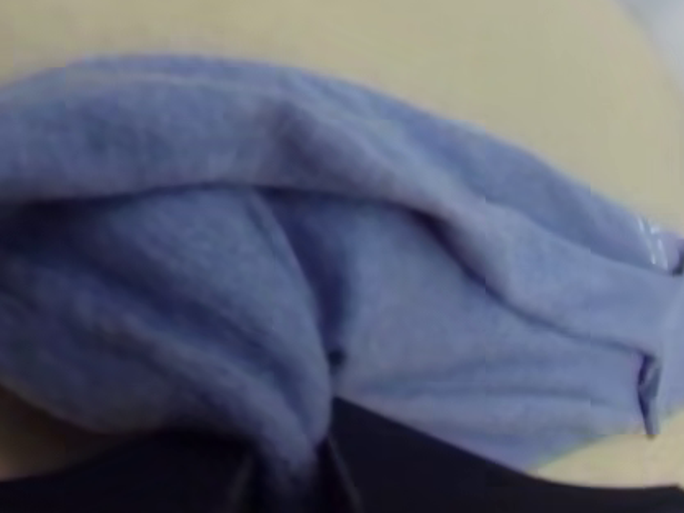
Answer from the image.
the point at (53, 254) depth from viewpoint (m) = 0.08
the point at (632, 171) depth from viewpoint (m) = 0.42
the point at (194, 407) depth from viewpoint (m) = 0.08
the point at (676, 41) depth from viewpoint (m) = 0.80
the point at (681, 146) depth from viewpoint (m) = 0.62
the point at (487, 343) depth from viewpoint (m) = 0.20
